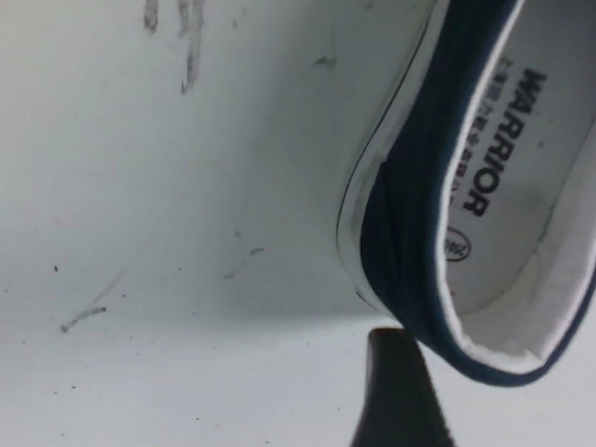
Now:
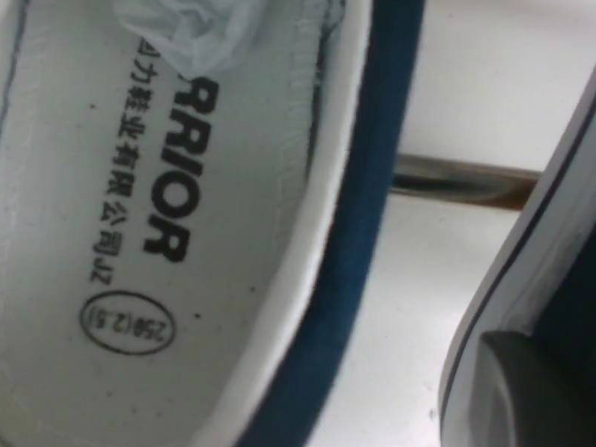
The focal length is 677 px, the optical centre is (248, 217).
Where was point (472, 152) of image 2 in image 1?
out of view
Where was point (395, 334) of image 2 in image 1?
out of view
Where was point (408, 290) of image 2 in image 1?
out of view
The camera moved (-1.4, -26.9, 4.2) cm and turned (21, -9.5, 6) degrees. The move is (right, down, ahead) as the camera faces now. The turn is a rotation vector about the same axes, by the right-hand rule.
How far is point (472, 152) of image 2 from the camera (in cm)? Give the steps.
In image 1: out of view, so can't triangulate
Depth by eye ≈ 22.6 cm
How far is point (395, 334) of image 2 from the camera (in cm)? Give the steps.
In image 1: out of view, so can't triangulate
Depth by eye ≈ 21.8 cm
